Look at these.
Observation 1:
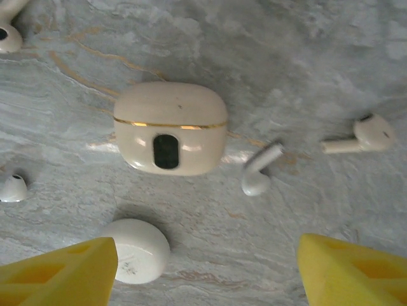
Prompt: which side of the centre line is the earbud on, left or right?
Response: right

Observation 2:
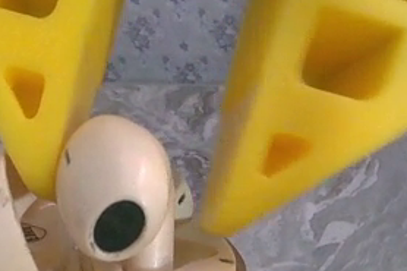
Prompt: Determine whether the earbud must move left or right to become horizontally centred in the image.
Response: right

